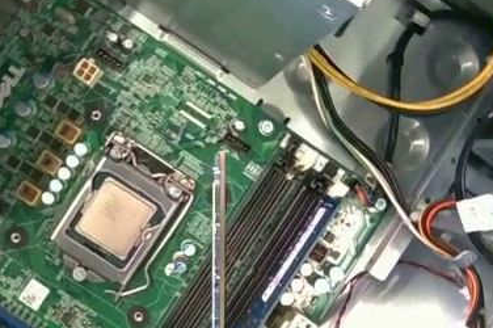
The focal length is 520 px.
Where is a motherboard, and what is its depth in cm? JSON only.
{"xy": [9, 276], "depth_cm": 26.7}
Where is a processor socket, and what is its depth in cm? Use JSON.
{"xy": [134, 197], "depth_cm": 26.4}
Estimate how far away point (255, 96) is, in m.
0.280
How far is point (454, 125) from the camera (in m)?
0.286
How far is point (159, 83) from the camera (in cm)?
26.8
